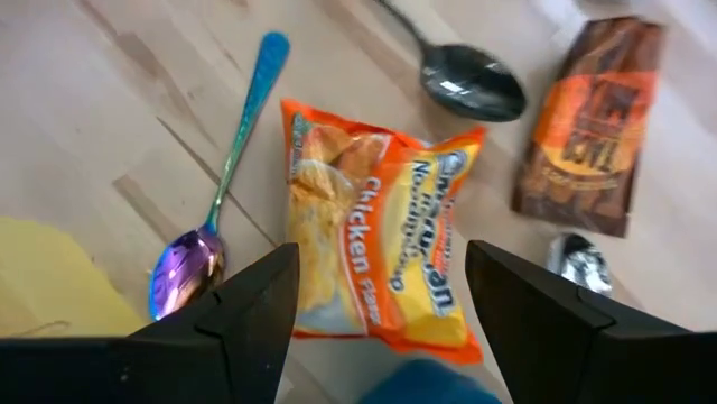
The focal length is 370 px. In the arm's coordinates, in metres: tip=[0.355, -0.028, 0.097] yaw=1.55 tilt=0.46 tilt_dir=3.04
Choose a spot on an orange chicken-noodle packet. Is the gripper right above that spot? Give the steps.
Orange chicken-noodle packet: pixel (375, 240)
Going straight down, the gripper lands at: (375, 253)
Error right in the image ~ 0.000 m
Error up in the image ~ 0.006 m
Image right, in the arm's axes = (cos(yaw), sin(yaw)) = (cos(1.55), sin(1.55)) = (0.021, 1.000)
Image up, in the arm's axes = (-sin(yaw), cos(yaw)) = (-1.000, 0.021)
Move = error right * image right + error up * image up = 0.000 * (0.021, 1.000) + 0.006 * (-1.000, 0.021) = (-0.006, 0.000) m
Target = tip + move = (0.355, -0.028) + (-0.006, 0.000) = (0.349, -0.028) m
Length of the move = sqrt((-0.006)**2 + 0.000**2) = 0.006 m
Lined up (within 0.02 m)? 0.006 < 0.02, so yes
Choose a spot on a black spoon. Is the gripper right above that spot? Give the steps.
Black spoon: pixel (471, 88)
Going straight down, the gripper lands at: (375, 253)
Error right in the image ~ 0.060 m
Error up in the image ~ 0.095 m
Image right, in the arm's axes = (cos(yaw), sin(yaw)) = (cos(1.55), sin(1.55)) = (0.021, 1.000)
Image up, in the arm's axes = (-sin(yaw), cos(yaw)) = (-1.000, 0.021)
Move = error right * image right + error up * image up = 0.060 * (0.021, 1.000) + 0.095 * (-1.000, 0.021) = (-0.094, 0.062) m
Target = tip + move = (0.355, -0.028) + (-0.094, 0.062) = (0.261, 0.034) m
Length of the move = sqrt((-0.094)**2 + 0.062**2) = 0.113 m
Lined up (within 0.02 m)? 0.113 >= 0.02, so no
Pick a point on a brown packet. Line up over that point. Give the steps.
Brown packet: pixel (588, 125)
Going straight down, the gripper lands at: (375, 253)
Error right in the image ~ 0.133 m
Error up in the image ~ 0.076 m
Image right, in the arm's axes = (cos(yaw), sin(yaw)) = (cos(1.55), sin(1.55)) = (0.021, 1.000)
Image up, in the arm's axes = (-sin(yaw), cos(yaw)) = (-1.000, 0.021)
Move = error right * image right + error up * image up = 0.133 * (0.021, 1.000) + 0.076 * (-1.000, 0.021) = (-0.073, 0.135) m
Target = tip + move = (0.355, -0.028) + (-0.073, 0.135) = (0.282, 0.107) m
Length of the move = sqrt((-0.073)**2 + 0.135**2) = 0.153 m
Lined up before moving (within 0.02 m)? 0.153 >= 0.02, so no
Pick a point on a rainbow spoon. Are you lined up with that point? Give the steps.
Rainbow spoon: pixel (219, 202)
Going straight down, the gripper lands at: (375, 253)
Error right in the image ~ -0.087 m
Error up in the image ~ 0.027 m
Image right, in the arm's axes = (cos(yaw), sin(yaw)) = (cos(1.55), sin(1.55)) = (0.021, 1.000)
Image up, in the arm's axes = (-sin(yaw), cos(yaw)) = (-1.000, 0.021)
Move = error right * image right + error up * image up = -0.087 * (0.021, 1.000) + 0.027 * (-1.000, 0.021) = (-0.029, -0.086) m
Target = tip + move = (0.355, -0.028) + (-0.029, -0.086) = (0.326, -0.114) m
Length of the move = sqrt((-0.029)**2 + (-0.086)**2) = 0.091 m
Lined up (within 0.02 m)? 0.091 >= 0.02, so no
